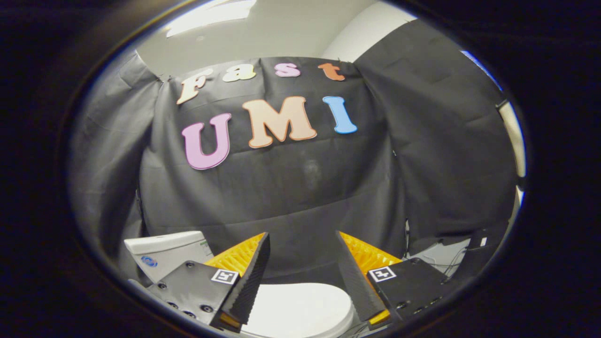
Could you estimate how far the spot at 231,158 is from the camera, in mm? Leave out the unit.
645

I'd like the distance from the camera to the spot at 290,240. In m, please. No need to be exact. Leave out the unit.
0.64

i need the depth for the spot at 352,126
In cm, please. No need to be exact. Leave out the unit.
81

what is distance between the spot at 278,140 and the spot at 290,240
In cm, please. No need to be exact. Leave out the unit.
53

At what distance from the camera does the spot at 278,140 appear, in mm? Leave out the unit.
697

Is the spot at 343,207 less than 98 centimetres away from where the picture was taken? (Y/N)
Y

